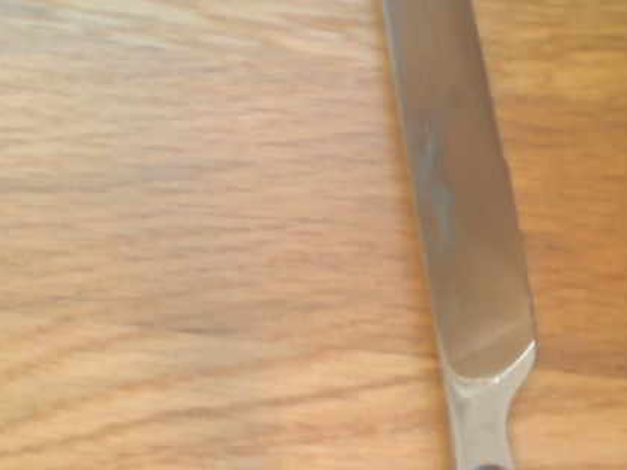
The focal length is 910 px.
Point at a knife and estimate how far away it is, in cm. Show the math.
Position in the image: (457, 163)
Edge pixels: (435, 330), (531, 317)
Span in pixels = sqrt((531 - 435)**2 + (330 - 317)**2) = 97 px
Real span ~ 1.7 cm
Distance = focal length * real span / span in pixels = 910 * 1.7 / 97 = 15.9 cm
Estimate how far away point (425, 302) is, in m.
0.16
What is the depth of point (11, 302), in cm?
15.9
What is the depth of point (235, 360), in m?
0.16
